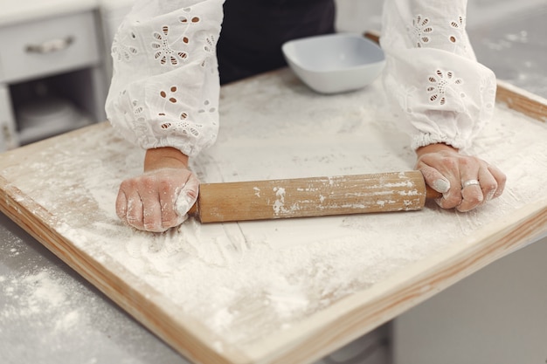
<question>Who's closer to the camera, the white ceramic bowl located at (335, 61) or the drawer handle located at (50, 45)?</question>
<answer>The white ceramic bowl</answer>
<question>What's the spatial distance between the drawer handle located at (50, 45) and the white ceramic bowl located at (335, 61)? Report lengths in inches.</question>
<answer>27.4 inches</answer>
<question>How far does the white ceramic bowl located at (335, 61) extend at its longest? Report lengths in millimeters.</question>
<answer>171 millimeters</answer>
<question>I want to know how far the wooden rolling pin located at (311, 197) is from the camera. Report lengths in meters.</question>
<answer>1.321 meters</answer>
